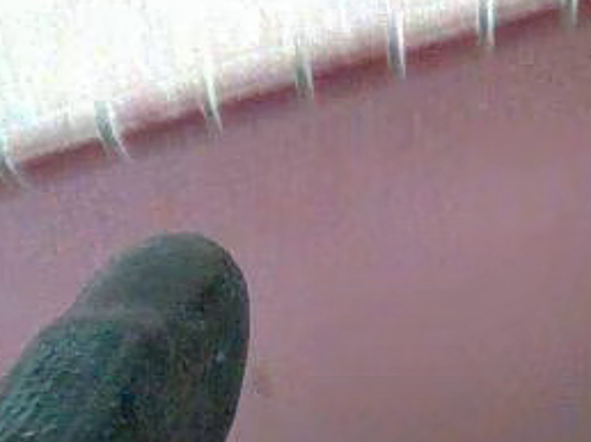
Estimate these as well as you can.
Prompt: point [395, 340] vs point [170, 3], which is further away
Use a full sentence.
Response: Ranking point [395, 340] and point [170, 3] by depth, the farther comes out as point [395, 340].

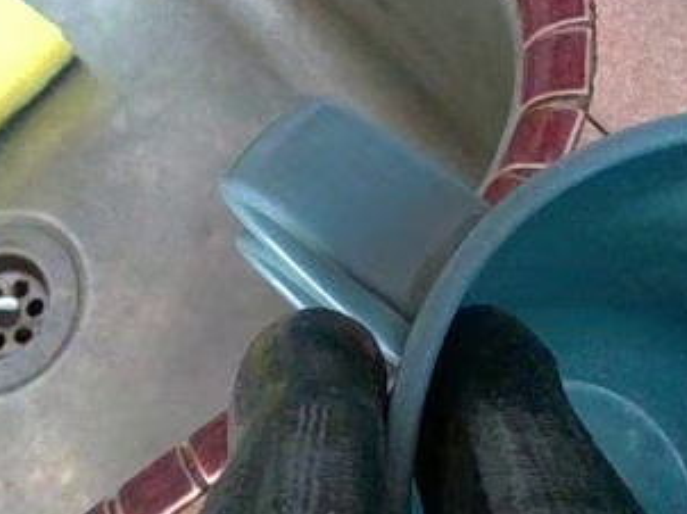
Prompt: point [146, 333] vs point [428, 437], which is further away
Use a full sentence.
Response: Ranking point [146, 333] and point [428, 437] by depth, the farther comes out as point [146, 333].

